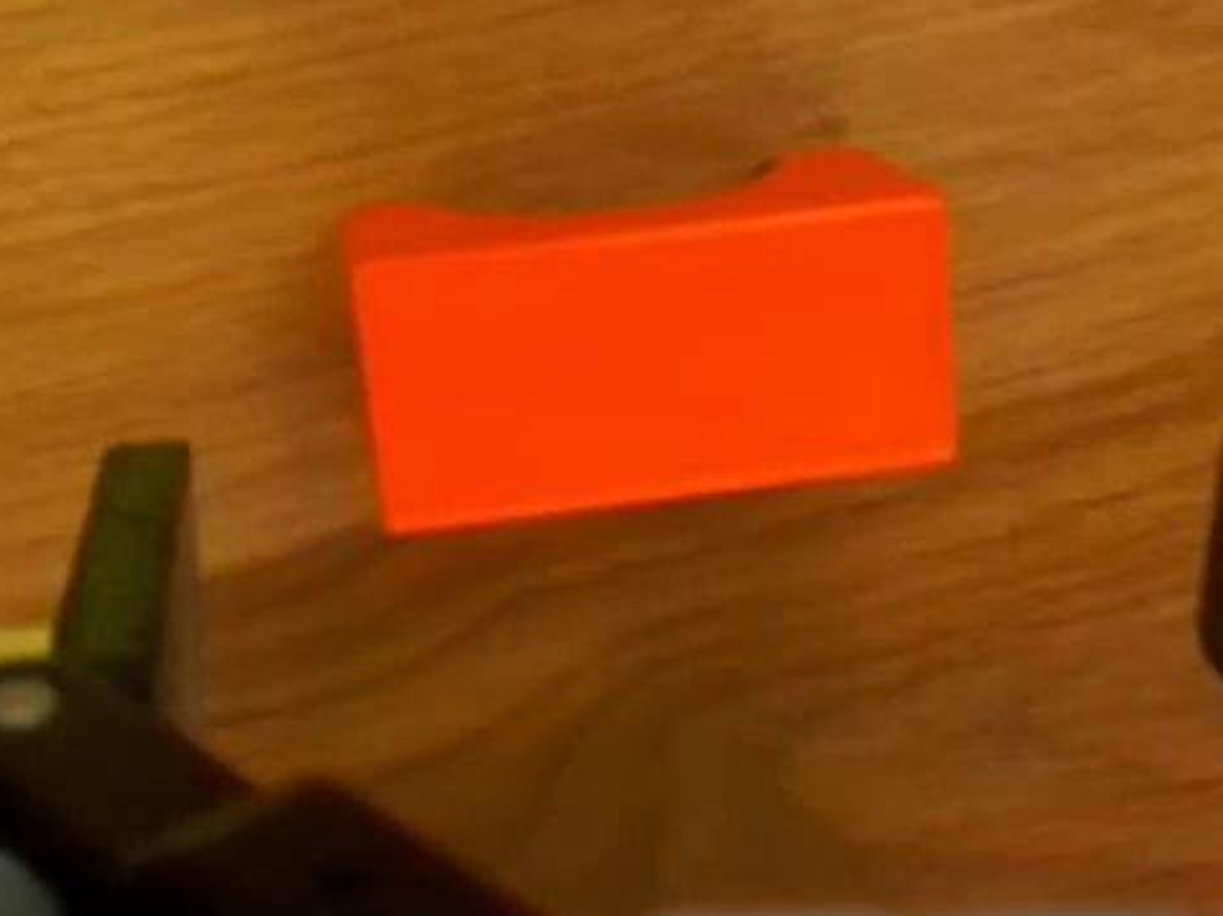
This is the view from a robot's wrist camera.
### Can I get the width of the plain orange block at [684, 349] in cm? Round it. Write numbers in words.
Three centimetres

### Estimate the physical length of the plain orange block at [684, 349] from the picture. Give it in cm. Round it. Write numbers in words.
Six centimetres

